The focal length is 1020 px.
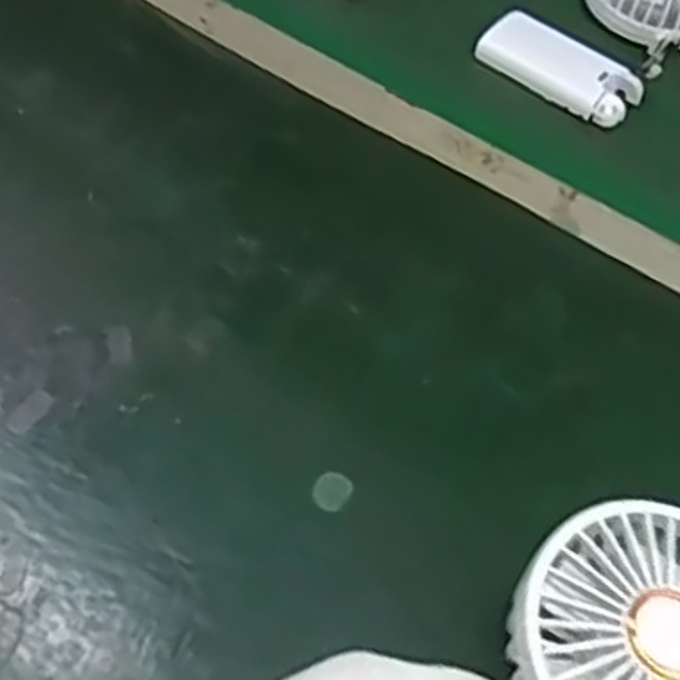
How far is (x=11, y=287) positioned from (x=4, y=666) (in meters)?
0.17

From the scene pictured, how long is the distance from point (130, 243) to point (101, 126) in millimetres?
76

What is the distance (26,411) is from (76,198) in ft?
0.39

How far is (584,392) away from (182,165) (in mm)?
227

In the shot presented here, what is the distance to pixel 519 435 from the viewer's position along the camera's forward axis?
0.44 m

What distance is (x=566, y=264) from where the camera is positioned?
48.5 cm

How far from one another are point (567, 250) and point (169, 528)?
22.8 centimetres

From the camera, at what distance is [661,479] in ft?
1.43

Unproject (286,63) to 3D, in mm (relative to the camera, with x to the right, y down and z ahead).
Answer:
(-30, -154, 560)

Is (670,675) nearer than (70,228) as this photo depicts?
Yes

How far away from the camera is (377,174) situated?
513 mm

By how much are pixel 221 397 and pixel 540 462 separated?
0.455ft

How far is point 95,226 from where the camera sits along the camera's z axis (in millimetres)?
489

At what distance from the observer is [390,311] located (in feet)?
1.54

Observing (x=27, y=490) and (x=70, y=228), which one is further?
(x=70, y=228)

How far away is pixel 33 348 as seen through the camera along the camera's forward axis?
0.45 m

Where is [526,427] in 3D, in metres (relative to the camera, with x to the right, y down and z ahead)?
(0.080, 0.038, 0.442)

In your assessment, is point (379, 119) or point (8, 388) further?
point (379, 119)

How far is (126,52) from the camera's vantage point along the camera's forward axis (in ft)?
1.75

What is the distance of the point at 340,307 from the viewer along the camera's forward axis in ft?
1.55

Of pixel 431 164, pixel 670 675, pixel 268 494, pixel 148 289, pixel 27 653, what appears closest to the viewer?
pixel 670 675

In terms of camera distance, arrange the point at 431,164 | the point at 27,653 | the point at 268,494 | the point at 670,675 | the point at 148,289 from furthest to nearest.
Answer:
the point at 431,164 → the point at 148,289 → the point at 268,494 → the point at 27,653 → the point at 670,675

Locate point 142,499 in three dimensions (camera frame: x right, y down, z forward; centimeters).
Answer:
(-7.9, 6.3, 41.6)
